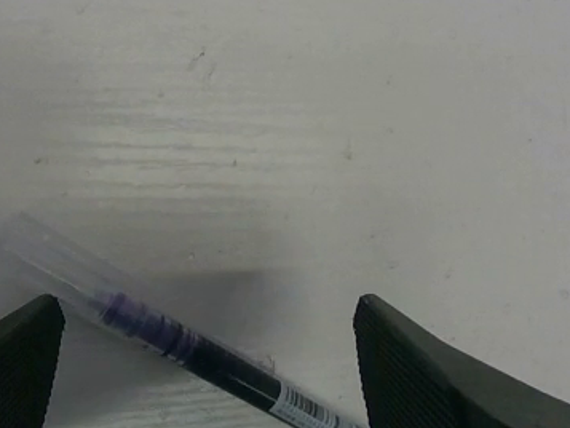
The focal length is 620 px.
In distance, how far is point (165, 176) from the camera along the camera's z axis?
6.17 inches

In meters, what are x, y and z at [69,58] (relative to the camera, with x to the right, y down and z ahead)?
(-0.051, -0.037, 0.145)

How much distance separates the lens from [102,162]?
15.0cm

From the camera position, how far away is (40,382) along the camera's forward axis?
13.0 centimetres

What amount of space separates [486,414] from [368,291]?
0.10m

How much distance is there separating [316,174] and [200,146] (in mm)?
34

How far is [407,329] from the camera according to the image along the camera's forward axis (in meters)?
0.13

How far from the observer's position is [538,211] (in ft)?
0.67

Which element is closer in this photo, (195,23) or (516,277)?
(195,23)

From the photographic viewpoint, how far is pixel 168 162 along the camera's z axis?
156 millimetres

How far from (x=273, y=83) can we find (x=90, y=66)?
0.156 feet

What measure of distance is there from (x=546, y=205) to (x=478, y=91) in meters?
0.04

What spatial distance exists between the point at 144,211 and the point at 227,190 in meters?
0.02

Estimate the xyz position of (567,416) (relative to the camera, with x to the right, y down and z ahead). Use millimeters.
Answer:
(38, 27, 85)

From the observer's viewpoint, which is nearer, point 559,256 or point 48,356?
point 48,356

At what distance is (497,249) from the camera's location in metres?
0.20

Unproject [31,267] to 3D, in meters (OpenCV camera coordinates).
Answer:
(-0.061, 0.013, 0.145)

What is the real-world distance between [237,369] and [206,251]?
0.03 m

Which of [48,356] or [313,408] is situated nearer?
[48,356]

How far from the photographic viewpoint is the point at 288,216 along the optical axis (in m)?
0.17

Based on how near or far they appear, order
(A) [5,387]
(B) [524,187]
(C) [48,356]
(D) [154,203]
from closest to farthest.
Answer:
(A) [5,387] < (C) [48,356] < (D) [154,203] < (B) [524,187]

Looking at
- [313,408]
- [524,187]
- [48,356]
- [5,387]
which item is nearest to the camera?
[5,387]

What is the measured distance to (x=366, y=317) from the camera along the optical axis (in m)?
0.14
